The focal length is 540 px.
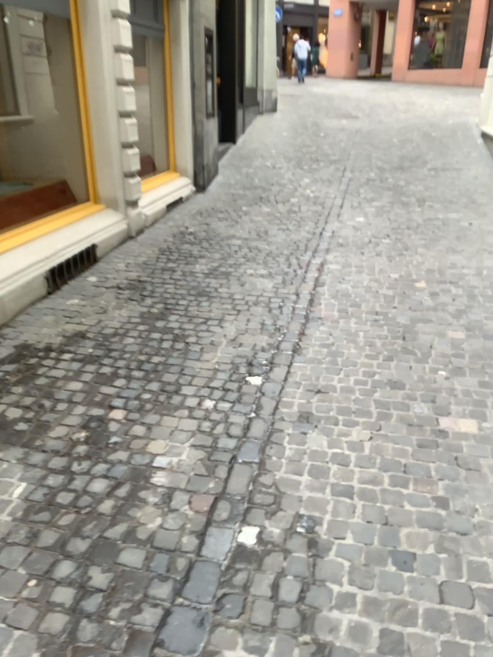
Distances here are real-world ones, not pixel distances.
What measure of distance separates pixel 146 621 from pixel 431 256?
4.04m

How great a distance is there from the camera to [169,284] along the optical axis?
4426 millimetres

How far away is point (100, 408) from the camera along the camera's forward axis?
2846 millimetres

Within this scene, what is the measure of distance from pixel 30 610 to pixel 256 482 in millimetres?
975

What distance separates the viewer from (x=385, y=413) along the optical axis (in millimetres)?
2779

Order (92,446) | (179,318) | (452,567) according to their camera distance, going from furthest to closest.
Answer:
(179,318)
(92,446)
(452,567)

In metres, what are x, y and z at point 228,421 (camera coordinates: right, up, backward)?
(-0.09, -0.51, -2.75)

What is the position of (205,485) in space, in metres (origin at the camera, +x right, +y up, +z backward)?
(-0.17, -0.70, -2.32)

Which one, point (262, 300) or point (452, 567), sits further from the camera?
point (262, 300)

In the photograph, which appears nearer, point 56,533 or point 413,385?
point 56,533

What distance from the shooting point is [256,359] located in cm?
334

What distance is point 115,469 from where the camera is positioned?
7.87 feet

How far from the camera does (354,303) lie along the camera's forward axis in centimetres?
408

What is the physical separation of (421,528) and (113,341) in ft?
7.36

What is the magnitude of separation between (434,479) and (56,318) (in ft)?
9.08

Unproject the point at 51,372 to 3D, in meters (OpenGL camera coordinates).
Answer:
(-1.15, -0.30, -3.19)

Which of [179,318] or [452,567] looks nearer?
[452,567]

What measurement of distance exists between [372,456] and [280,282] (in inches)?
86.5

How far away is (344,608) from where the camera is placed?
1.76 metres

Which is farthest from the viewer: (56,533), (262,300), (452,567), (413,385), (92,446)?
(262,300)

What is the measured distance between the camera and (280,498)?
224cm

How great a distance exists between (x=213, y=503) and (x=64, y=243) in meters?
3.14

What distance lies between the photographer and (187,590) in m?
1.84
